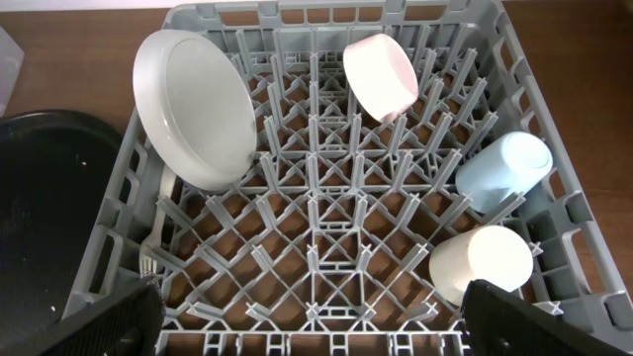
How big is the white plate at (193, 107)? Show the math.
Real size ≈ 16.9 cm
Opposite edges: (151, 33), (236, 179)
Size in the image = √((236 - 151)² + (179 - 33)²) = 169 px
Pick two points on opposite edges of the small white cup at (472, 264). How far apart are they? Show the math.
Real size ≈ 9.9 cm
Opposite edges: (430, 277), (529, 249)
Size in the image = √((529 - 430)² + (277 - 249)²) = 103 px
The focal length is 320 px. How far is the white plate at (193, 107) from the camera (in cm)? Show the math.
Distance from the camera = focal length × real size / size in the image = 320 × 16.9 / 169 = 32.0 cm
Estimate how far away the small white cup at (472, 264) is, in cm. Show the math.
Distance from the camera = focal length × real size / size in the image = 320 × 9.9 / 103 = 30.8 cm
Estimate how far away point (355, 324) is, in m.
0.342
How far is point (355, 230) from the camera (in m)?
0.392
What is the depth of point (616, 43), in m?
0.541
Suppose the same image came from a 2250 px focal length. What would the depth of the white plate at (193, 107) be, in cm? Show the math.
Distance from the camera = focal length × real size / size in the image = 2250 × 16.9 / 169 = 225.0 cm
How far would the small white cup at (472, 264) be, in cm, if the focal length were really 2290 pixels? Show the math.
Distance from the camera = focal length × real size / size in the image = 2290 × 9.9 / 103 = 220.1 cm
